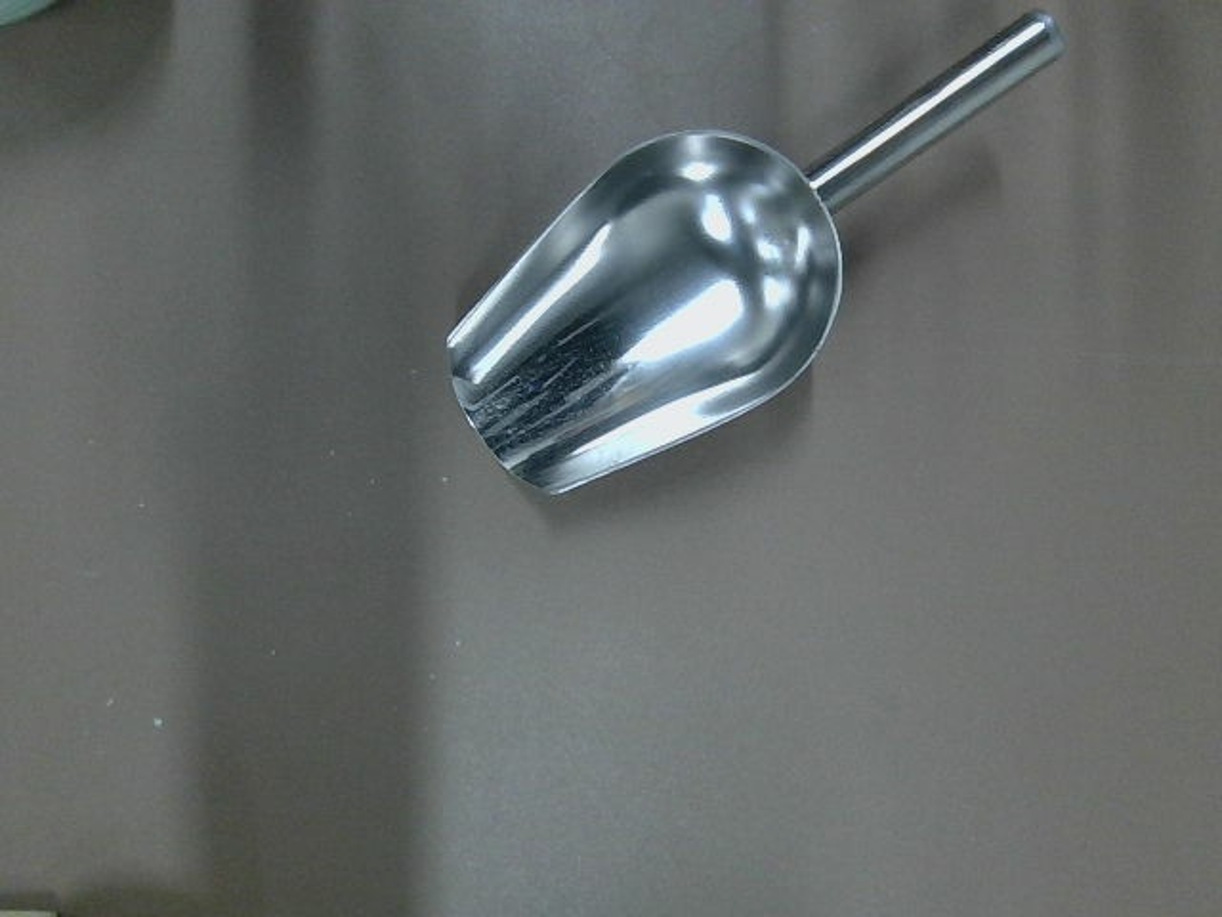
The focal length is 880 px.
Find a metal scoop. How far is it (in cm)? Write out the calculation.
Position in the image: (676, 297)
Edge pixels: (671, 136), (837, 302)
Span in pixels = √((837 − 671)² + (302 − 136)²) = 235 px
Physical span ≈ 7.9 cm
Depth = focal length × physical span ÷ span in pixels = 880 × 7.9 ÷ 235 = 29.6 cm
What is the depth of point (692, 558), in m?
0.342
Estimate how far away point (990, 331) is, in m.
0.345
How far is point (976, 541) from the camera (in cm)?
34.6
